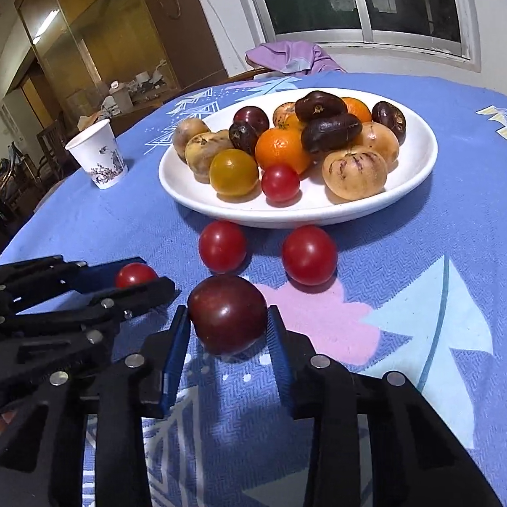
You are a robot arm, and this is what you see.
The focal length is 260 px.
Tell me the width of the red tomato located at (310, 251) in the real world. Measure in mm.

32

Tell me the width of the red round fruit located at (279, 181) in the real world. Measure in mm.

27

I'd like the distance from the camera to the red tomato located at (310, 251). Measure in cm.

12.7

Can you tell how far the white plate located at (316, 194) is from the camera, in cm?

17.8

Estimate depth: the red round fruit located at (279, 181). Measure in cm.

17.0

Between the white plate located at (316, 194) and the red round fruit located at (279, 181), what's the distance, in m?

0.031

